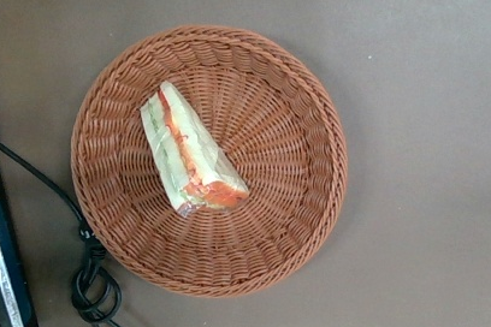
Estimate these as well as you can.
Quick check: the basket wider than 7 inches?
A. No
B. Yes
B
Give me the depth of the basket.
A. 21.2 inches
B. 33.2 inches
A
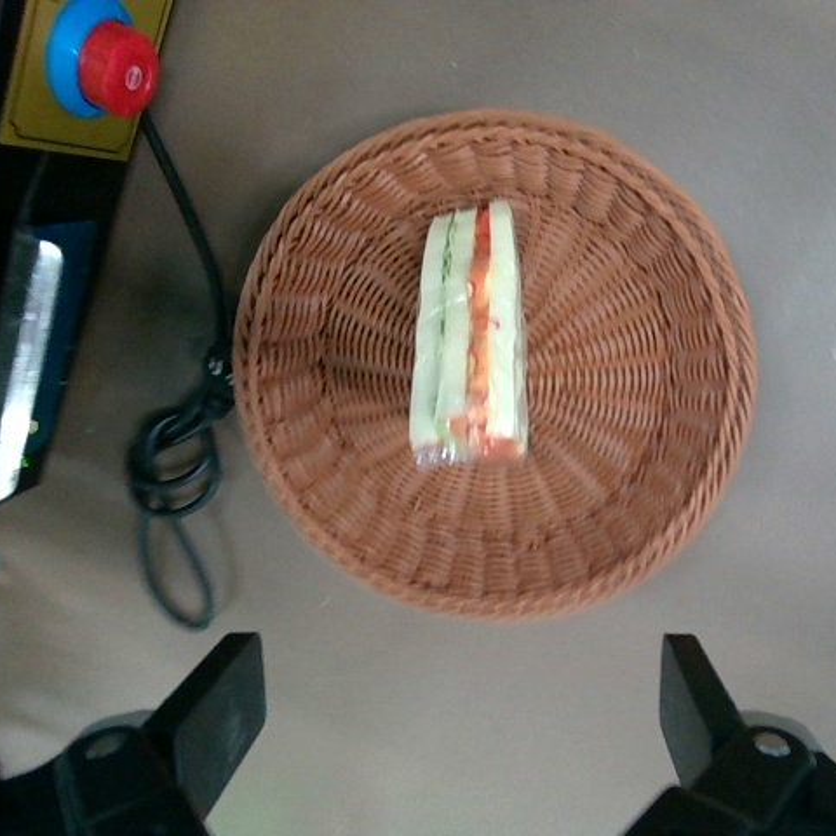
Give me the depth of the sandwich.
A. 6.0 inches
B. 2.8 inches
C. 12.9 inches
D. 1.3 inches
C
